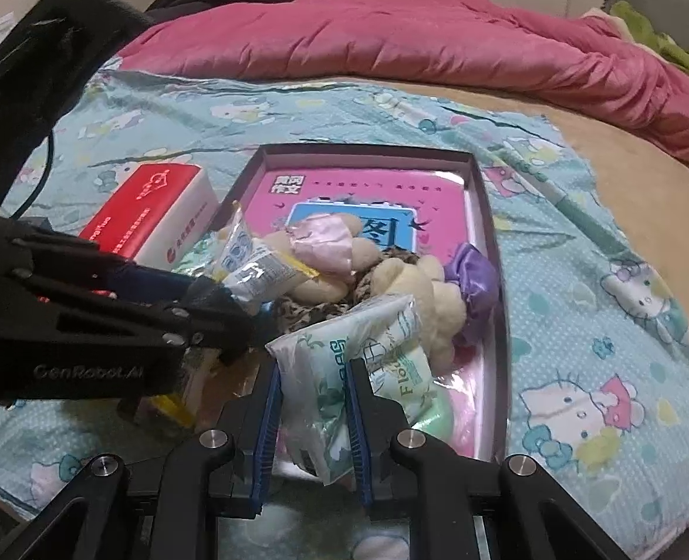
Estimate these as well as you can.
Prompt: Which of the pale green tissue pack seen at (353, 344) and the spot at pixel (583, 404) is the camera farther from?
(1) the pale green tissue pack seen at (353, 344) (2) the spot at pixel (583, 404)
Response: (2) the spot at pixel (583, 404)

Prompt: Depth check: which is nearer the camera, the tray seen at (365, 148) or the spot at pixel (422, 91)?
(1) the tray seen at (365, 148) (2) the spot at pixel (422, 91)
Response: (1) the tray seen at (365, 148)

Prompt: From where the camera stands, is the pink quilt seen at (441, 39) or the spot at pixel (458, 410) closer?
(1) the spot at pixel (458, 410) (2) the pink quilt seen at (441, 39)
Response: (1) the spot at pixel (458, 410)

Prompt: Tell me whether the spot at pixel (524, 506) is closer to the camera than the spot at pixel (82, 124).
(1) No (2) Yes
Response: (2) Yes

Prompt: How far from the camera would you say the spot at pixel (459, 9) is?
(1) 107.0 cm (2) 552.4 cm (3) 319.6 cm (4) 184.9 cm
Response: (1) 107.0 cm

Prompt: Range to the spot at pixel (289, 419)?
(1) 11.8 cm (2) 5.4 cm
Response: (1) 11.8 cm

